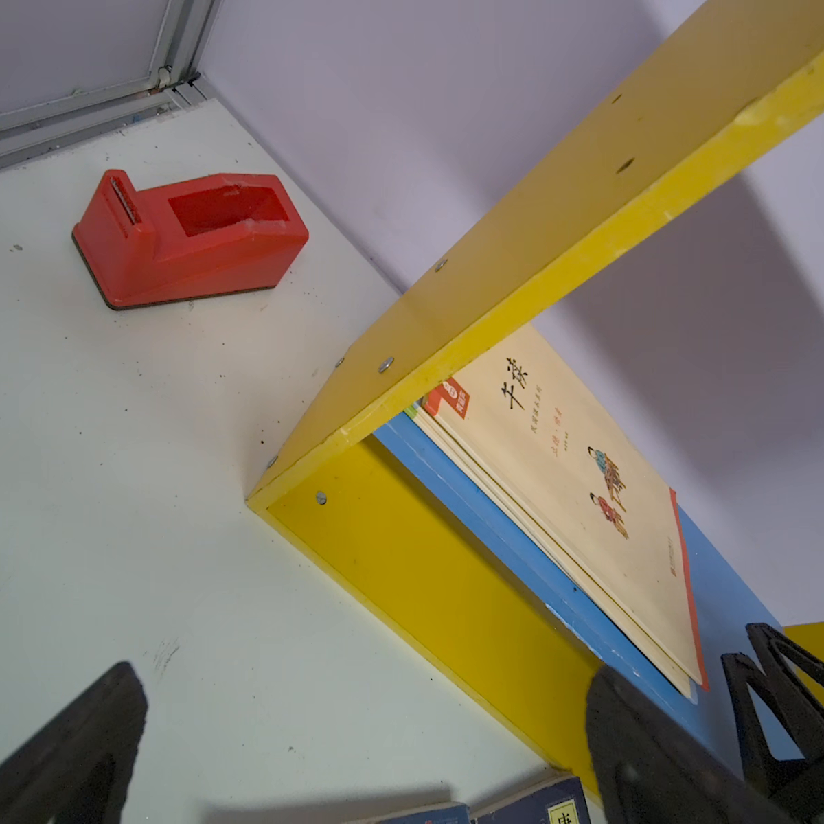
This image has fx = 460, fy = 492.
Prompt: how far ahead along the gripper direction is the red tape dispenser
I need it in millimeters.
Response: 276 millimetres ahead.

Prompt: hmm, the cream book near [518, 421]... left of my hand or right?
Response: Looks like right.

Prompt: Along the approach vector, what's the offset from the TCP to the cream book near [518, 421]? I need it in millimeters.
Response: About 196 millimetres.

Prompt: The red tape dispenser — how much sideways and how much up or down to line up? I need it in millimeters.
Response: About 108 millimetres left and 51 millimetres up.

